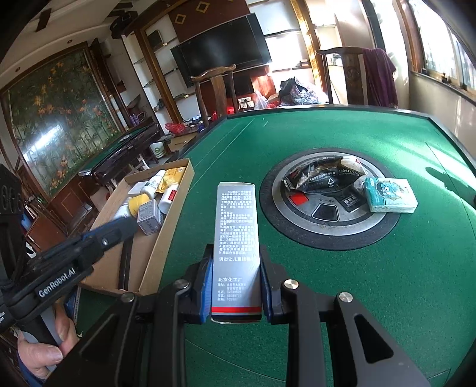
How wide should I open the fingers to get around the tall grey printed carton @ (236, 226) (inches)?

1.0 in

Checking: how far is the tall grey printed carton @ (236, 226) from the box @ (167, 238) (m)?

0.181 m

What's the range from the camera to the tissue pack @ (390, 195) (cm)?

17.5 cm

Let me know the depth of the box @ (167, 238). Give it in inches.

10.1 in

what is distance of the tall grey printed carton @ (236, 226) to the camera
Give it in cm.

11.3 cm

